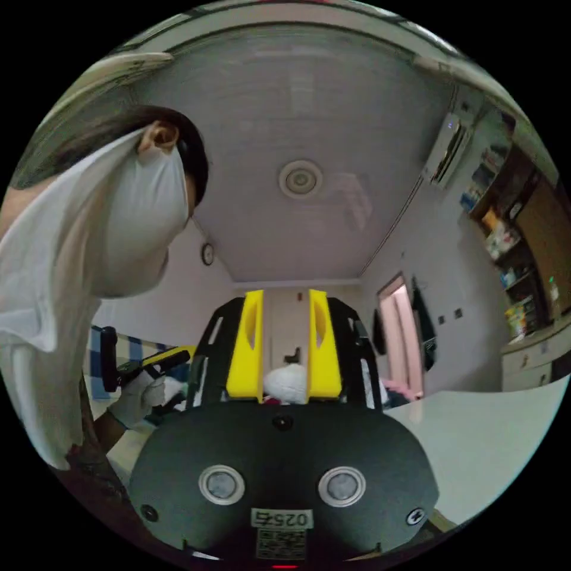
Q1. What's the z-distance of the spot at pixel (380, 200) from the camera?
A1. Approximately 2.065m.

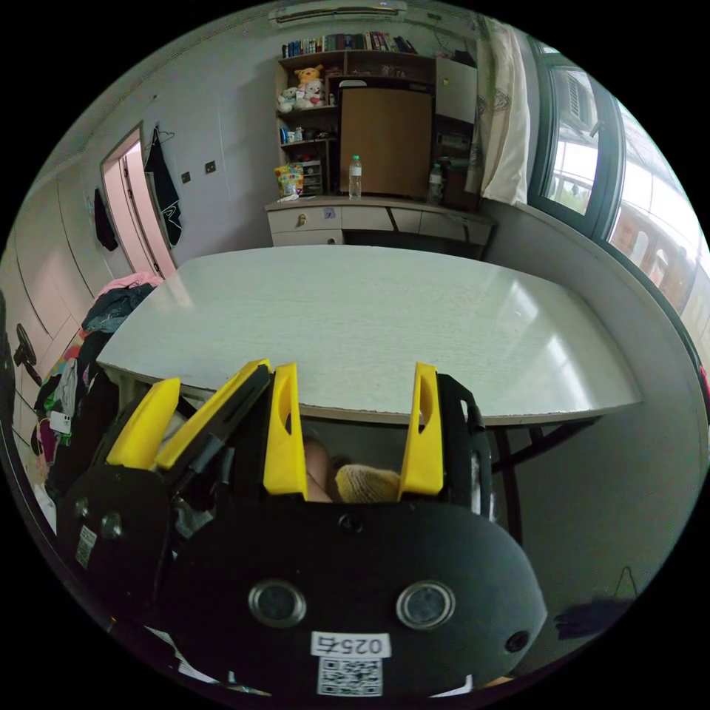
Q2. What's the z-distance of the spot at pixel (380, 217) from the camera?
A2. Approximately 1.057m.

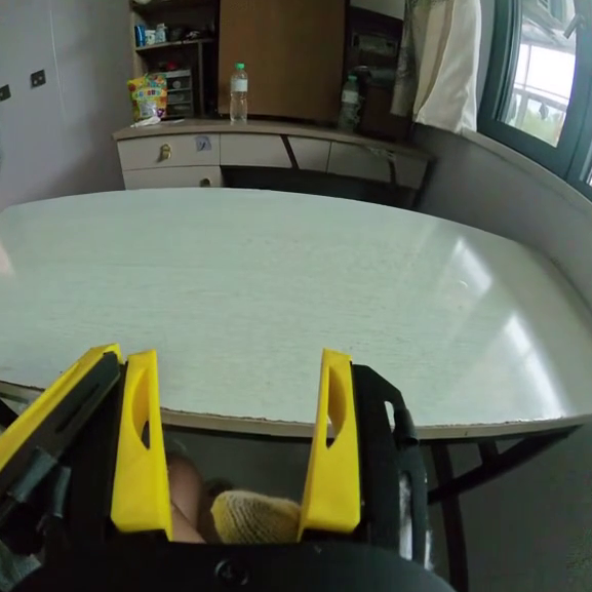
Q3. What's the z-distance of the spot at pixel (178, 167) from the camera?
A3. Approximately 1.182m.

